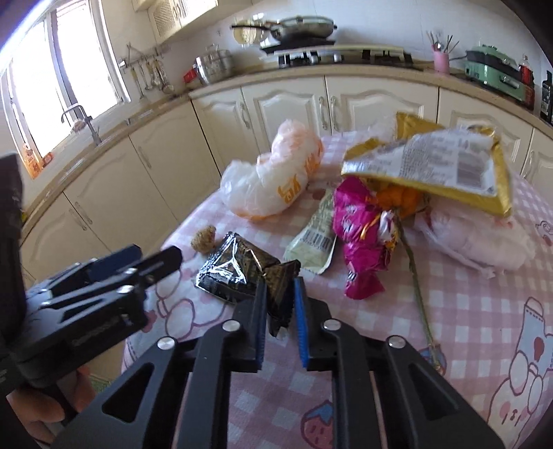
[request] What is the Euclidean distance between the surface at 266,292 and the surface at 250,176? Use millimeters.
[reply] Around 106 millimeters, point to point.
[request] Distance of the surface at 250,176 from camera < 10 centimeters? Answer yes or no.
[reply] no
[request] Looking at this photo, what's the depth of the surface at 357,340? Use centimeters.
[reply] That's 6.7 centimeters.
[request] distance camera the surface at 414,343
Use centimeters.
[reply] I'd say 9.6 centimeters.
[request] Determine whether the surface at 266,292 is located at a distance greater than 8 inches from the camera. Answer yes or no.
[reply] no
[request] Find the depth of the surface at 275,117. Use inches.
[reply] Looks like 33.2 inches.
